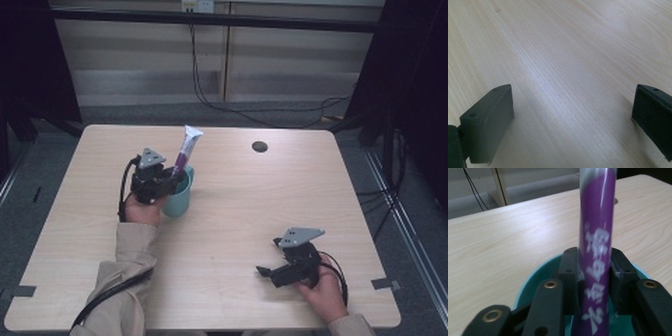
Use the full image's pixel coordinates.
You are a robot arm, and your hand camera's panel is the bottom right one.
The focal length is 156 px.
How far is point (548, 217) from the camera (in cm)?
31.4
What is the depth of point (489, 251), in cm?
24.0
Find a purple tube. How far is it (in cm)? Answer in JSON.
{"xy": [597, 257], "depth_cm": 8.1}
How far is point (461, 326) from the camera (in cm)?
16.3
